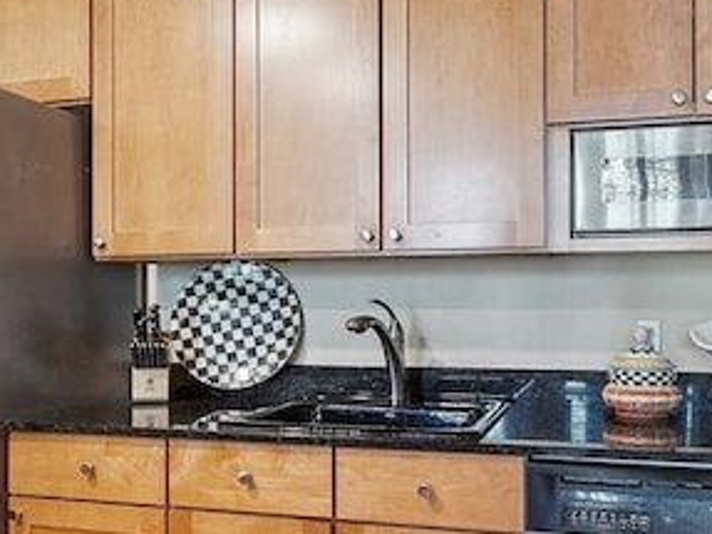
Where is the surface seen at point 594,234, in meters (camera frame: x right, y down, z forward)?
(0.58, -0.08, 1.88)

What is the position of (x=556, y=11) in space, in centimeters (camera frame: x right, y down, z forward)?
(48, -61, 188)

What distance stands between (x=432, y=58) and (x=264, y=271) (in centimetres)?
91

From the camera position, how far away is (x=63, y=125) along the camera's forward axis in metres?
2.29

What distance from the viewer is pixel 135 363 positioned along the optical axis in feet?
8.04

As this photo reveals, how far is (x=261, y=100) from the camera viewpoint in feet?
7.04

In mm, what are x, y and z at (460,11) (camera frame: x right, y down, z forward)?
(262, -631, 1965)

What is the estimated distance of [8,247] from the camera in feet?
6.80

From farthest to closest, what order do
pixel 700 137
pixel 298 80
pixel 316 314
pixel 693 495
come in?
pixel 316 314
pixel 298 80
pixel 700 137
pixel 693 495

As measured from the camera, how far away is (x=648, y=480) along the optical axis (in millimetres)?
1515

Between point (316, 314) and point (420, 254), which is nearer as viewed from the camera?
point (420, 254)

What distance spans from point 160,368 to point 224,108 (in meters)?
0.82

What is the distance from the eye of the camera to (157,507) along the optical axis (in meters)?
1.91

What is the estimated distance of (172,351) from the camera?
256 centimetres

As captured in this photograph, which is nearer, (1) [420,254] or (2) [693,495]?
(2) [693,495]

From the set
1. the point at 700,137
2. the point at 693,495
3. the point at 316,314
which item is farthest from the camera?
the point at 316,314

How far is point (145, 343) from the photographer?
97.0 inches

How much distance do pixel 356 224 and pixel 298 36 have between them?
0.52 m

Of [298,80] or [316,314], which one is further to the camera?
[316,314]

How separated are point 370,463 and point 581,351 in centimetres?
80

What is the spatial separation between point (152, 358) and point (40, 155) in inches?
26.2

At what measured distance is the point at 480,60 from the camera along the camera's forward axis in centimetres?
194

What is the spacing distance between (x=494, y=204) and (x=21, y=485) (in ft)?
4.54
